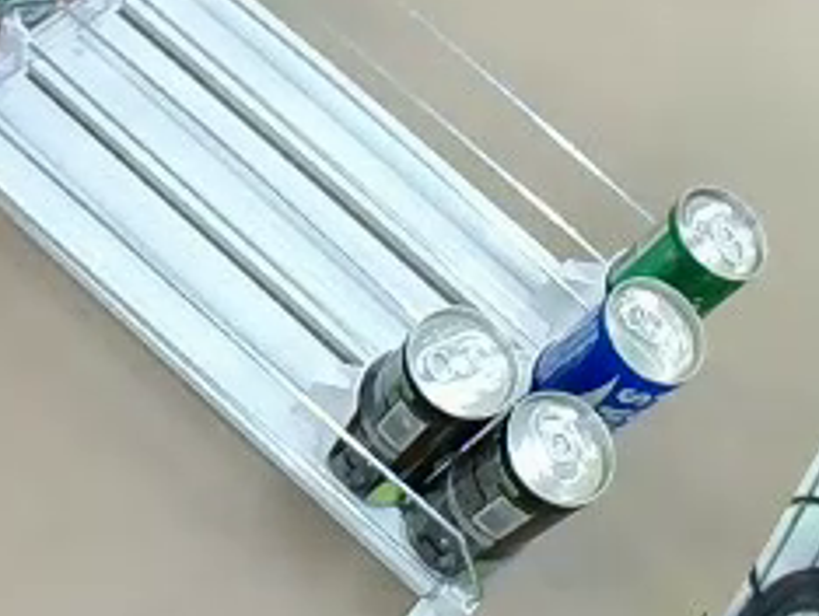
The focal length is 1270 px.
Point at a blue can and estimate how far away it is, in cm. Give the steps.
Location: (638, 344)
Opposite edges: (587, 319), (662, 398)
Apparent span = √((662 - 587)² + (398 - 319)²) = 109 px
Actual span ≈ 4.8 cm
Depth = focal length × actual span / apparent span = 1270 × 4.8 / 109 = 55.9 cm
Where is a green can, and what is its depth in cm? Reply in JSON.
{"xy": [708, 250], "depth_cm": 56.7}
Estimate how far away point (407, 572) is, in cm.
61.0
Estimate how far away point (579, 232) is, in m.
0.74
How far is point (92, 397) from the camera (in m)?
0.61
